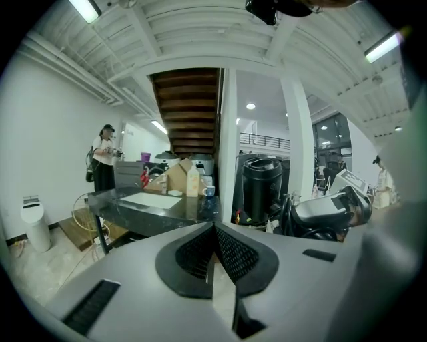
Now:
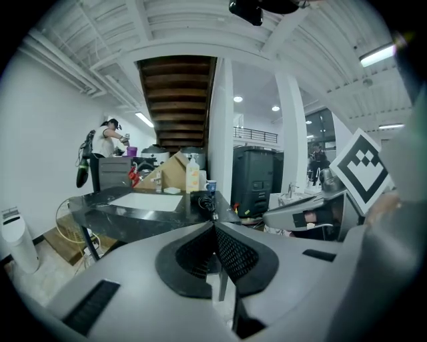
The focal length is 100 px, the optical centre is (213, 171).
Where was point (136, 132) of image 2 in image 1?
[153, 139]
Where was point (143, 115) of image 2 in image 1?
[159, 123]
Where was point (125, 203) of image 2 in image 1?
[134, 200]
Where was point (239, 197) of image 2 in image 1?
[241, 204]
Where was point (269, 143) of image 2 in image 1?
[282, 150]
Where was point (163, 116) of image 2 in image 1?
[176, 125]
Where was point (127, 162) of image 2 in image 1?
[140, 166]
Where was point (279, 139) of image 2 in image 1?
[294, 146]
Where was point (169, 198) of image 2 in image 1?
[171, 199]
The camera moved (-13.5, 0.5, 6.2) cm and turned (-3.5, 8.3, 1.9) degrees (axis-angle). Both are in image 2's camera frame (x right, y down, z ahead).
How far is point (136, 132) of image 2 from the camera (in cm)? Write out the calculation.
Match in image 1: (153, 139)
Lens distortion: too large to triangulate
Estimated depth: about 301.2 cm
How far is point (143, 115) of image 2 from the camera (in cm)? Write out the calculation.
Match in image 1: (159, 123)
Lens distortion: too large to triangulate
Estimated depth: about 257.9 cm
